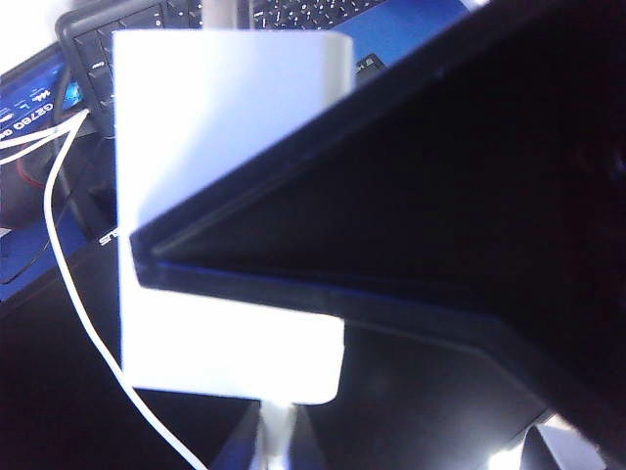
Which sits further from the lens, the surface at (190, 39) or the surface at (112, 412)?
The surface at (112, 412)

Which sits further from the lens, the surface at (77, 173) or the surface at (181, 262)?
The surface at (77, 173)

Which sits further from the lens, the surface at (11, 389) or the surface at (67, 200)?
The surface at (67, 200)

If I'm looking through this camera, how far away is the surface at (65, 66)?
37.9 centimeters

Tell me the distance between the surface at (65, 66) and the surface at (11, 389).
28.6 centimeters

